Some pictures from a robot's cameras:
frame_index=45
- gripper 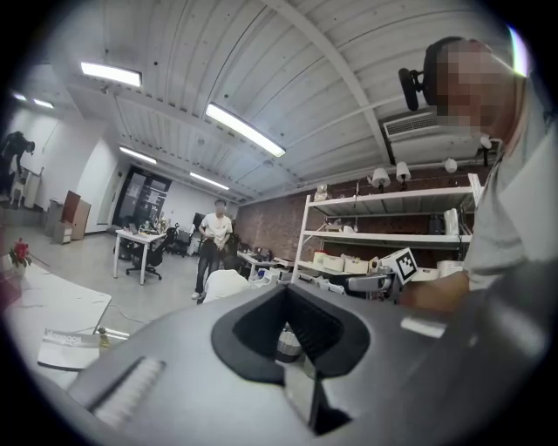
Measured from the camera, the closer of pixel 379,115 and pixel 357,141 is pixel 379,115.
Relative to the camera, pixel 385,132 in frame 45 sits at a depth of 1.33 metres.
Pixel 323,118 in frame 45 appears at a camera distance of 1.49 metres.
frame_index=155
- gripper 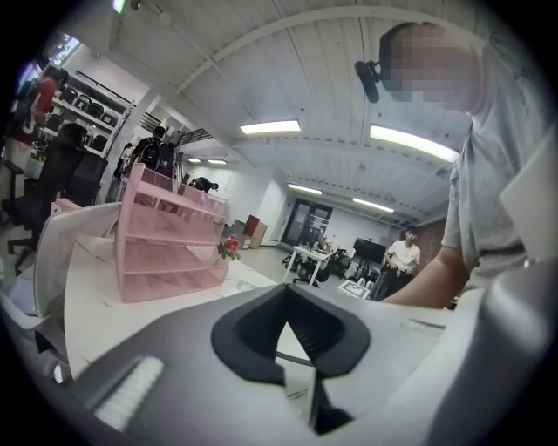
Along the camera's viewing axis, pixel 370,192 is 3.51 metres out.
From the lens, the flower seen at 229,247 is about 0.53 metres away.
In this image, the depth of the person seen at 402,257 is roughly 1.49 metres.
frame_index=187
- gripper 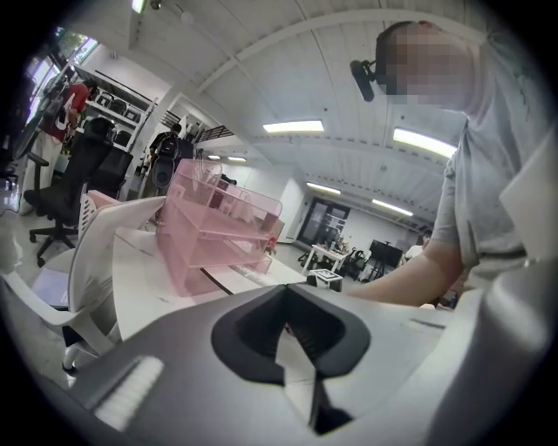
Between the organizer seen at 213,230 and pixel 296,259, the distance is 3.87 metres.
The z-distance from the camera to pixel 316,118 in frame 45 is 1.50 metres.
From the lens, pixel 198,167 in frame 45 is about 3.45 metres away.
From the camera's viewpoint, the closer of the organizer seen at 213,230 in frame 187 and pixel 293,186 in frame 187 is the organizer seen at 213,230 in frame 187.
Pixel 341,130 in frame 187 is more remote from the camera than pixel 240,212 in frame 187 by 1.71 metres.
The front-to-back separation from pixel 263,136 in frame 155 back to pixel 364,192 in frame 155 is 0.85 metres.
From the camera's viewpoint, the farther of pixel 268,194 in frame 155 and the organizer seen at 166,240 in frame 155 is pixel 268,194 in frame 155.
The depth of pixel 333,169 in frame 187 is 3.53 metres.
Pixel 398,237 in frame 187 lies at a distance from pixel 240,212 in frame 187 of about 5.91 metres.
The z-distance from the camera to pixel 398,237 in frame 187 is 4.04 metres.
